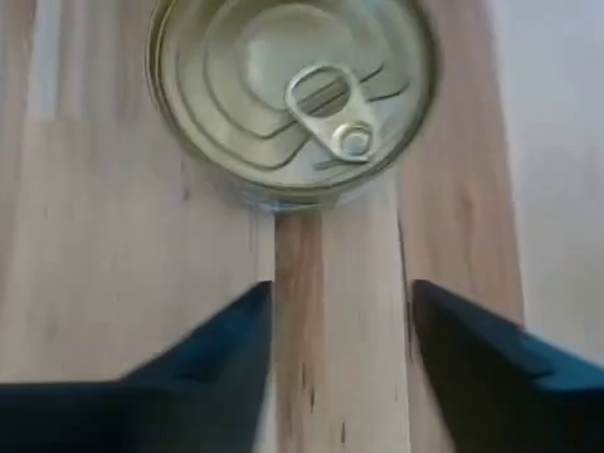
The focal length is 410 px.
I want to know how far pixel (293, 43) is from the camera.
6.5 inches

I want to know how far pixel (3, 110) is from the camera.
6.6 inches

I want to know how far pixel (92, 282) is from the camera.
6.2 inches

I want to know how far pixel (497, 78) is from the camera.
7.1 inches

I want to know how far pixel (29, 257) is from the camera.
6.3 inches

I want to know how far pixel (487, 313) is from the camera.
3.2 inches

